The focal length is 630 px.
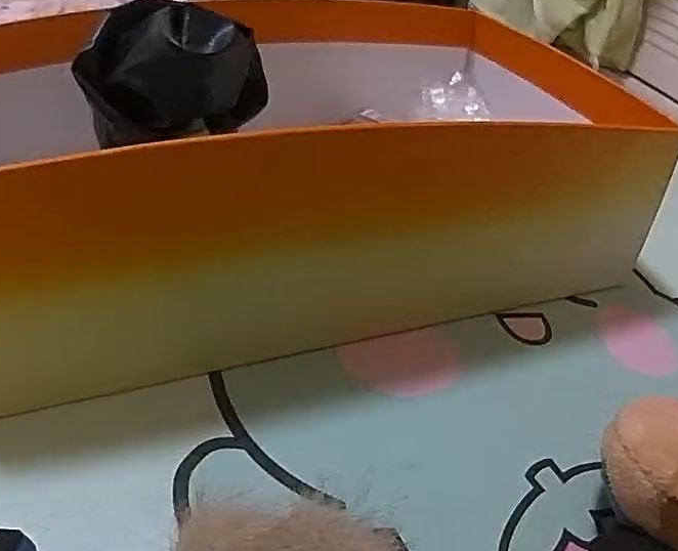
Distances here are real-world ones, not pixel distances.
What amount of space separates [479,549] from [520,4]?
112.0 centimetres

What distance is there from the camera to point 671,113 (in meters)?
0.951

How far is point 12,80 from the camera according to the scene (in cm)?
19.9

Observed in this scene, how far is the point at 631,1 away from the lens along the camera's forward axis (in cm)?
93.6

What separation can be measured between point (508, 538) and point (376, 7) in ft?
0.692

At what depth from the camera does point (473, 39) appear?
0.279 meters

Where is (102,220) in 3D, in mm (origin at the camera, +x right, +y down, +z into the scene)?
(-45, -11, 116)

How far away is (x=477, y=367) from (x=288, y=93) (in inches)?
5.54

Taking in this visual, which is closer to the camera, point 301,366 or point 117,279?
point 117,279

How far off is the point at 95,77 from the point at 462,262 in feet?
0.357

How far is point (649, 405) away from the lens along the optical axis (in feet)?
0.403

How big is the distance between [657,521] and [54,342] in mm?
134

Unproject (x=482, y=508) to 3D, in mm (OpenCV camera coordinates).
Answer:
(35, 52, 137)

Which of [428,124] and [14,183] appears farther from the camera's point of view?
[428,124]

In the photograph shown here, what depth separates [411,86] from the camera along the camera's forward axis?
0.281 metres

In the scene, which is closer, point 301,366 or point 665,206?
point 301,366

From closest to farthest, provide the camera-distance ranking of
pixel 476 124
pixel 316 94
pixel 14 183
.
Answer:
pixel 14 183, pixel 476 124, pixel 316 94

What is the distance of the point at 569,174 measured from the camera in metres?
0.172

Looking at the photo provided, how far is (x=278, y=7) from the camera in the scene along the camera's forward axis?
0.771ft

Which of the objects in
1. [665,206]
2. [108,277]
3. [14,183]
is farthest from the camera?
[665,206]

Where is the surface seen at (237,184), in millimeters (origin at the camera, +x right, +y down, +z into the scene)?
(-20, -18, 125)

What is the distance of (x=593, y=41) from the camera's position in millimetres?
992

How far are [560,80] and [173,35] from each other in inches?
6.33
